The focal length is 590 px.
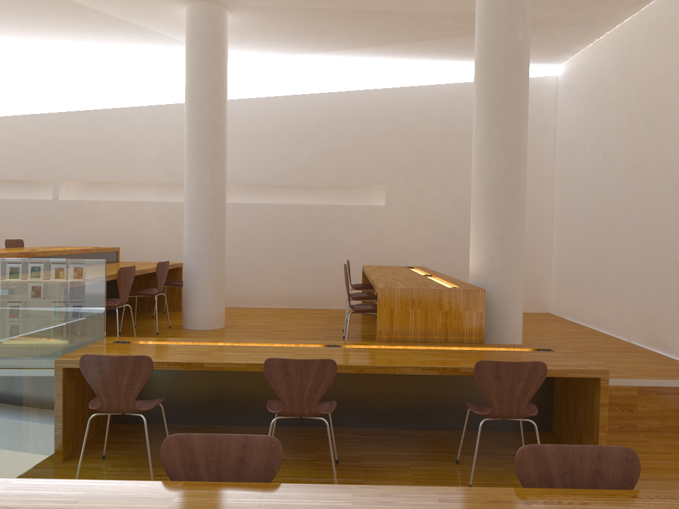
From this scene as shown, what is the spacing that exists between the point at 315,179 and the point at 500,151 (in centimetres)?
358

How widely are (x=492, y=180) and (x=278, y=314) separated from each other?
3.50 meters

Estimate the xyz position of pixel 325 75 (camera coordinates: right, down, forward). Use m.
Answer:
(-0.18, -2.39, 7.84)

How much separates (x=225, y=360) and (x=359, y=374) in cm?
107

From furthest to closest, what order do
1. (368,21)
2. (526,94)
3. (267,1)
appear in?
(368,21) → (267,1) → (526,94)

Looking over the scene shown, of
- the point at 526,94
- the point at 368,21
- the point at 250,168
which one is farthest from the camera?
the point at 250,168

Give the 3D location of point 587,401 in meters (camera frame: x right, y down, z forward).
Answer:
(1.49, 0.89, 3.55)

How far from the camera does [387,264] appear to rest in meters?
7.79

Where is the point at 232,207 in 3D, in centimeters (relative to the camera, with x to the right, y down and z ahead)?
(-142, -63, 777)

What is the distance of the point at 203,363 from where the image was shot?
11.1ft

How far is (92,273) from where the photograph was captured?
13.5 ft

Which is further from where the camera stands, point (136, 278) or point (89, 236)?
point (89, 236)

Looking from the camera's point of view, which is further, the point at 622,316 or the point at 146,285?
the point at 146,285

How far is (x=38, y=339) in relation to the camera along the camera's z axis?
11.0 feet

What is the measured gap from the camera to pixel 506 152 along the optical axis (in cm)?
453

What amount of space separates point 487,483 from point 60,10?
6257mm

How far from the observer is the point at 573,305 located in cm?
706

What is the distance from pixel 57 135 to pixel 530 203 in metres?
6.31

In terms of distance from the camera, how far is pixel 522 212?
4600 mm

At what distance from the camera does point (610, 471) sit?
1837 mm

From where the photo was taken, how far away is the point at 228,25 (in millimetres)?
6061

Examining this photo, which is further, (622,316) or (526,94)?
(622,316)

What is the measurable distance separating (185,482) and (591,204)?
5.99m
